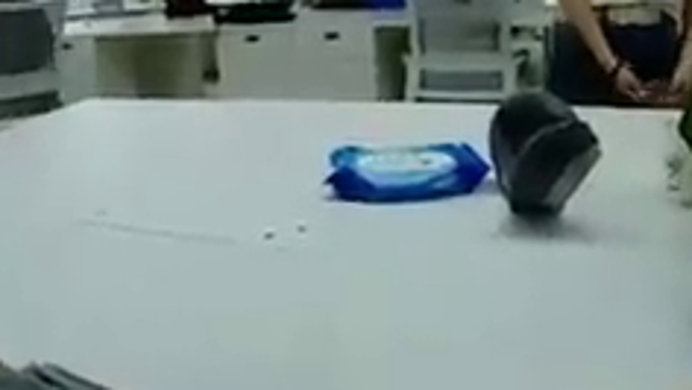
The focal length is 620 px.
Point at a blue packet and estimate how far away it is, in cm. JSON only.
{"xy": [447, 168], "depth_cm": 66.5}
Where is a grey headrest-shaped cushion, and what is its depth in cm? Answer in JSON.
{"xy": [543, 148], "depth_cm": 53.0}
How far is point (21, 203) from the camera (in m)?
0.723
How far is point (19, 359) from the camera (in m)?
0.400
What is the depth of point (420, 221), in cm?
60.0
